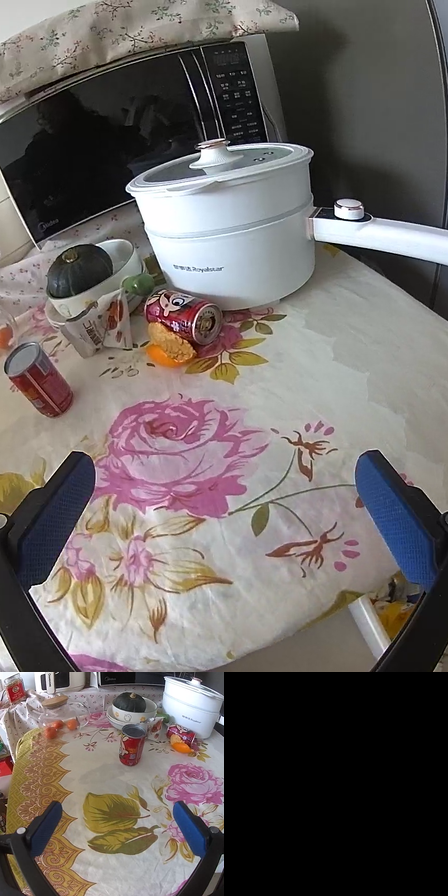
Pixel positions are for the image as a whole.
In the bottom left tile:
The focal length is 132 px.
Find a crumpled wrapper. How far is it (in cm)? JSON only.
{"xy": [154, 731], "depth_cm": 36.7}
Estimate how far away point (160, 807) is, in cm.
23.3
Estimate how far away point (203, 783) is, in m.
0.267
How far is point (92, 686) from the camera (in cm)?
50.4
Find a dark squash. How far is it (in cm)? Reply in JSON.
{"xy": [129, 702], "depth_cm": 35.7}
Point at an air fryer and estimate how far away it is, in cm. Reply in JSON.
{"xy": [59, 673], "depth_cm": 39.4}
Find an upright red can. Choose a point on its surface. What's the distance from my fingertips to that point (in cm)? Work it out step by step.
Where the fingertips would meet: at (116, 799), depth ≈ 13.1 cm
Upright red can: at (132, 745), depth ≈ 26.2 cm
Ahead = object depth − fingertip depth = 26.2 − 13.1 = 13.1 cm
Right of the fingertips ≈ 3.1 cm
Down from the fingertips ≈ -7.4 cm
Straight-line distance = √(ahead² + right² + down²) = √(13.1² + 3.1² + (-7.4)²) = 15.4 cm
